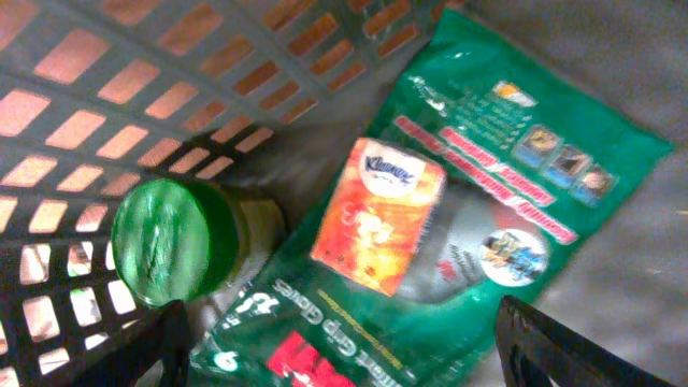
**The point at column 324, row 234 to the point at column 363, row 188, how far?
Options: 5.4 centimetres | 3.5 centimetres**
3.5 centimetres

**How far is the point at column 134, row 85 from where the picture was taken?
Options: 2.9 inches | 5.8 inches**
5.8 inches

